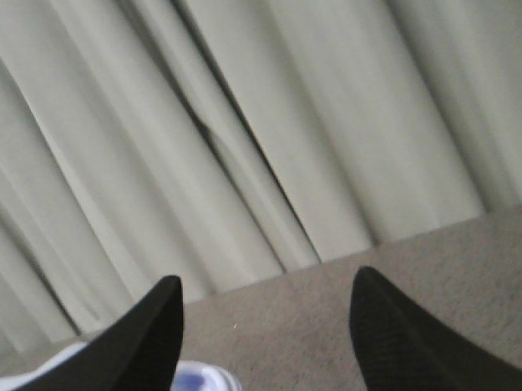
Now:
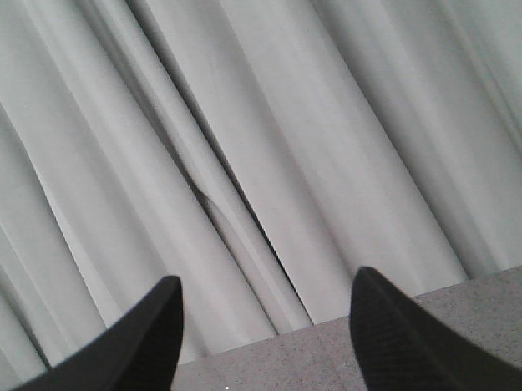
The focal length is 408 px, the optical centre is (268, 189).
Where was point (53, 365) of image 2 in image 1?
[65, 303]
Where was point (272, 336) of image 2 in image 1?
[279, 273]
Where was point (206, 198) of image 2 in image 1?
[210, 131]
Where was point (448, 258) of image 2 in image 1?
[466, 192]
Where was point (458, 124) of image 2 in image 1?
[487, 41]
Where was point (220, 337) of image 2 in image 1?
[227, 275]
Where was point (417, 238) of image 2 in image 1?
[433, 171]
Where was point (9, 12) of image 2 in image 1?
out of view
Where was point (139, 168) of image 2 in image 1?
[134, 102]
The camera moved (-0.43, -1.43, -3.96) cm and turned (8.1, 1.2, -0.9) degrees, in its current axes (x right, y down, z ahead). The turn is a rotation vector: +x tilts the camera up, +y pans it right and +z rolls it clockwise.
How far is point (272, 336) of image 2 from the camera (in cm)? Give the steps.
Match in image 1: (279, 273)
Lens distortion: small
Corrected for the turn = (279, 273) rotated by (-8.1, -1.2, 0.9) degrees = (269, 335)
Parallax in x = 269 - 272 = -3 px, too small to triangulate
Estimated depth ≈ 74.9 cm
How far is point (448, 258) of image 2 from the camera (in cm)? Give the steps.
Match in image 1: (466, 192)
Lens distortion: small
Corrected for the turn = (466, 192) rotated by (-8.1, -1.2, 0.9) degrees = (457, 253)
Parallax in x = 457 - 448 = 9 px, too small to triangulate
Estimated depth ≈ 61.7 cm
